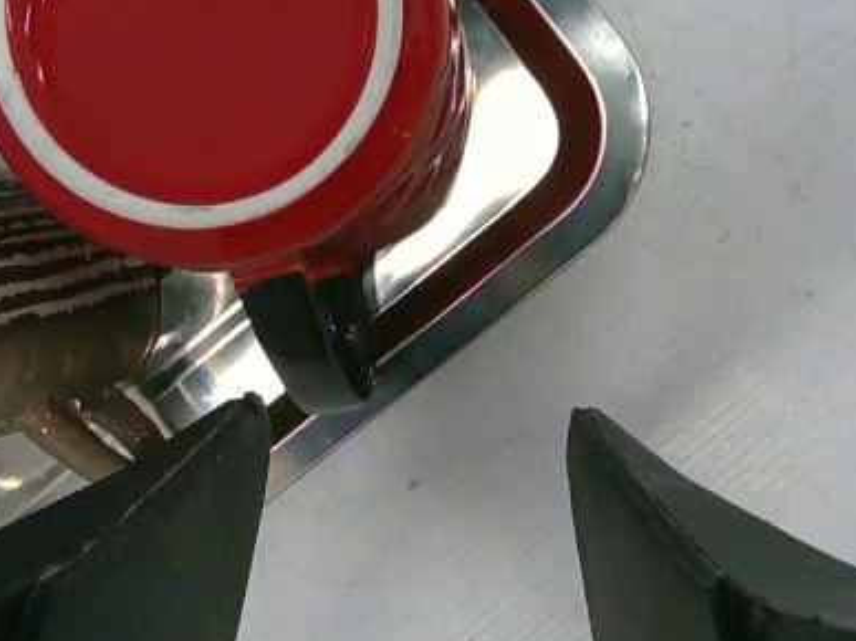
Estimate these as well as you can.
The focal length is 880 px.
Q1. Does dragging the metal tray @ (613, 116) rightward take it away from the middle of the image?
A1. Yes

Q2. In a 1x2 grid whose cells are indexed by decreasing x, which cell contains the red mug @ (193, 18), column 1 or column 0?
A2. Column 1

